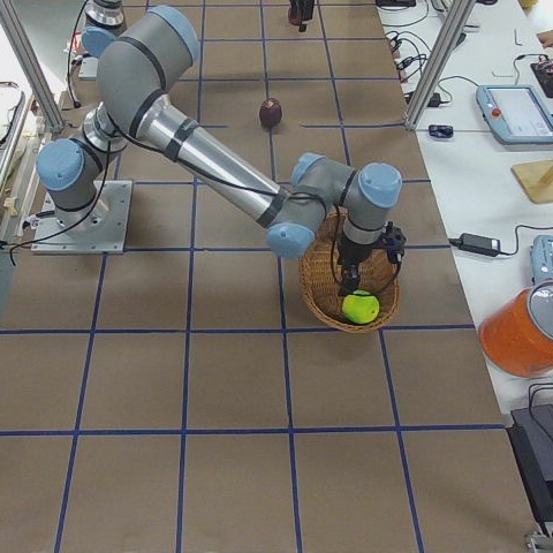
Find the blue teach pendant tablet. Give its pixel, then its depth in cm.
(515, 115), 151.6 cm
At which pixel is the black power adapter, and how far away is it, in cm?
(471, 243), 125.3 cm
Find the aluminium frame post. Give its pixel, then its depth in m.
(456, 23), 1.099 m
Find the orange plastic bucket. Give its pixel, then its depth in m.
(542, 327), 0.919 m
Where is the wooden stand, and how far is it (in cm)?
(544, 182), 136.6 cm
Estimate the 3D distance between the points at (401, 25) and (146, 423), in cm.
189.4
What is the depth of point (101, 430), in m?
0.951
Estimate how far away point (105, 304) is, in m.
1.099
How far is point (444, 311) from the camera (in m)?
1.083
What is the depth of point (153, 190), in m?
1.289
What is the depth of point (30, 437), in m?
0.941
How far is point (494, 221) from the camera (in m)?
1.313
